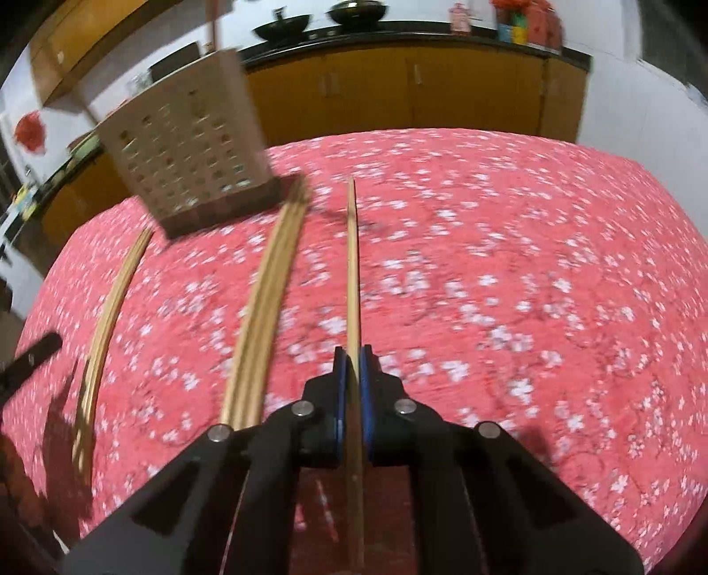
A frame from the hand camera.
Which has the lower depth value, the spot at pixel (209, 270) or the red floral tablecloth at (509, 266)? That would be the red floral tablecloth at (509, 266).
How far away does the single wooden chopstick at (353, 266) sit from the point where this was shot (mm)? Approximately 165 mm.
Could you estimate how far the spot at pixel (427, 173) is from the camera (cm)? 22.8 cm.
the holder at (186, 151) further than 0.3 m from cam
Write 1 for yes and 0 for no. 0
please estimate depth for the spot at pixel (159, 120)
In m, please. 0.134 m from the camera.
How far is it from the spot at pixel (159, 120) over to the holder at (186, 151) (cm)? ~3.8 cm
